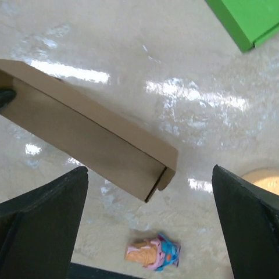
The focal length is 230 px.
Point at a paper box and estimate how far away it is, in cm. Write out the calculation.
Pixel: (89, 136)
Edges: (56, 147), (87, 96)
Size in the image = sqrt((87 - 56)^2 + (147 - 96)^2) = 60 px
Real size: about 6.0 cm
Distance from the camera = focal length * real size / size in the image = 230 * 6.0 / 60 = 23.0 cm
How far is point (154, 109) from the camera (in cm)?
30.5
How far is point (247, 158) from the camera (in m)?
0.303
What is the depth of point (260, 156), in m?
0.302
